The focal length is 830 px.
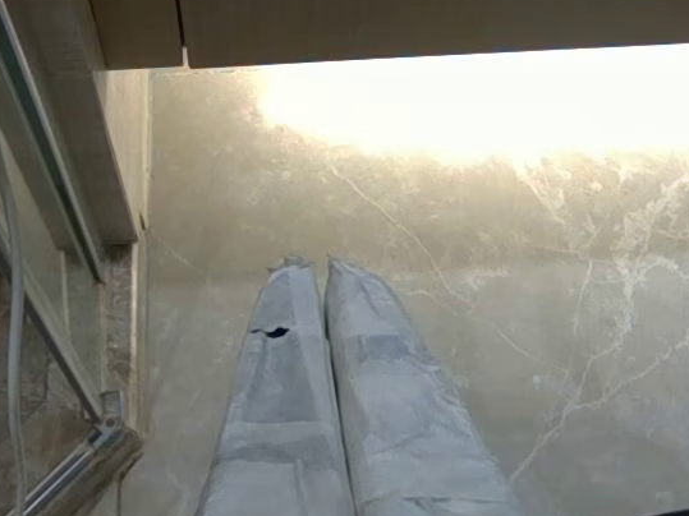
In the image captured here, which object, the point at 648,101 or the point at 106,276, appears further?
the point at 648,101

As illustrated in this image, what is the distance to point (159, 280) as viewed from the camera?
2.196 ft

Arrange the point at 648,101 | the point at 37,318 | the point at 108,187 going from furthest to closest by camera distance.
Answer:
the point at 648,101 > the point at 108,187 > the point at 37,318

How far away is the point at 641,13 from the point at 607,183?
0.702 feet

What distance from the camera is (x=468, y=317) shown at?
685 millimetres

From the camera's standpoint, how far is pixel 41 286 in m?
0.454

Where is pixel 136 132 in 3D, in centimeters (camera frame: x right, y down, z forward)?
(-16.9, -10.0, 66.1)

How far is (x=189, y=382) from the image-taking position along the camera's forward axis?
2.054ft

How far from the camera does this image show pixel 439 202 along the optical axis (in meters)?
0.739

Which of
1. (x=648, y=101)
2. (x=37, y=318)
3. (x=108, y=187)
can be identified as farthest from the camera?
(x=648, y=101)

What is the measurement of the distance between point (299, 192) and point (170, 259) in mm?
128

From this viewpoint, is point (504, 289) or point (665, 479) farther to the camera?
point (504, 289)

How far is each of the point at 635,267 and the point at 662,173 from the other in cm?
11.0

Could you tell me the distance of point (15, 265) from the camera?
0.391m

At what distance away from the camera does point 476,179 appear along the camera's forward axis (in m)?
0.756

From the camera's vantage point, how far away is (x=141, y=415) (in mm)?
600

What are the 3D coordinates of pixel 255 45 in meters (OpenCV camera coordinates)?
(-0.062, -0.138, 0.555)

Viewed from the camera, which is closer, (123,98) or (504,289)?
(123,98)

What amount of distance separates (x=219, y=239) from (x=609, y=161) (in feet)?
1.173

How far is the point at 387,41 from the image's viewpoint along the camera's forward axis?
565mm

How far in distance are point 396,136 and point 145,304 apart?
0.904ft

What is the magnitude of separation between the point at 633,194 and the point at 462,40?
0.905 ft

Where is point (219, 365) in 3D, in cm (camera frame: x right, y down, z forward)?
(-10.0, 8.4, 63.6)
